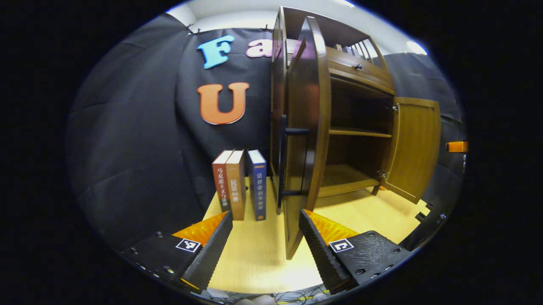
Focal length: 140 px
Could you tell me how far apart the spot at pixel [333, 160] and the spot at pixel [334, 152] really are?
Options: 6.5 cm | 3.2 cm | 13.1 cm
6.5 cm
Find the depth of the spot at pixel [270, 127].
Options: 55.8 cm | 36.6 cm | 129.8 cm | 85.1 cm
85.1 cm
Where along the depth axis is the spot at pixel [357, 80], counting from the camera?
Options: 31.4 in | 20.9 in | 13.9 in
13.9 in
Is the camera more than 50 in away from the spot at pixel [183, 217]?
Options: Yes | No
No
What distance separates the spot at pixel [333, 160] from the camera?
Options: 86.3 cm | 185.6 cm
86.3 cm
